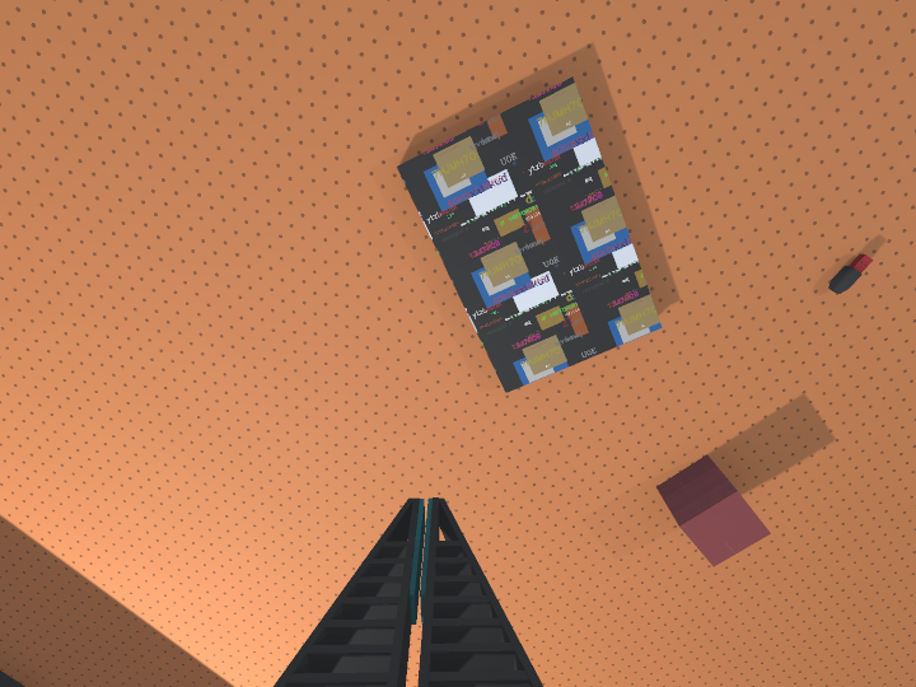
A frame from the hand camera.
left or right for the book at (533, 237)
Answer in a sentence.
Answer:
To center on the book at (533, 237), the arm must translate right.
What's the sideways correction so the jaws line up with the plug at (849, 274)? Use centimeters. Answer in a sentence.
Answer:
Seen from the wrist camera, the plug at (849, 274) is offset from the fingertips by 29.6 centimeters right.
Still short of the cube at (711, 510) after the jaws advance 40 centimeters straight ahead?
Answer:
no
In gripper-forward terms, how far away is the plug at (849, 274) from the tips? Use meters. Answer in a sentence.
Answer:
The remaining forward travel before the fingers are even with the plug at (849, 274) is 0.251 meters.
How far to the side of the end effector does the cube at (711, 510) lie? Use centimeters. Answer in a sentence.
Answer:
The sideways correction needed to align the end effector with the cube at (711, 510) is 20.6 centimeters right.
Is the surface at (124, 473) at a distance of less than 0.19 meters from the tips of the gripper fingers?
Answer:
no
